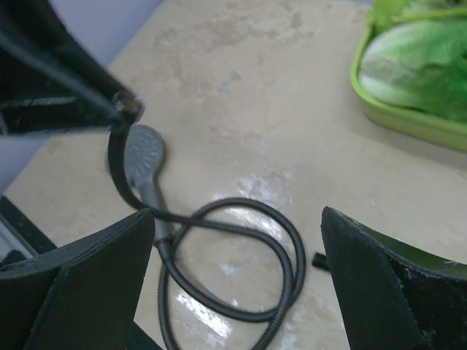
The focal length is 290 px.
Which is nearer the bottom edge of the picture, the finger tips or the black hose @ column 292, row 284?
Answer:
the black hose @ column 292, row 284
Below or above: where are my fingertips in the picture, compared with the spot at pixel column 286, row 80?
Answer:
below
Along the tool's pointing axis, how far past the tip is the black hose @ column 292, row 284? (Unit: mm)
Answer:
50 mm
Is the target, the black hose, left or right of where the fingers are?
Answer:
right
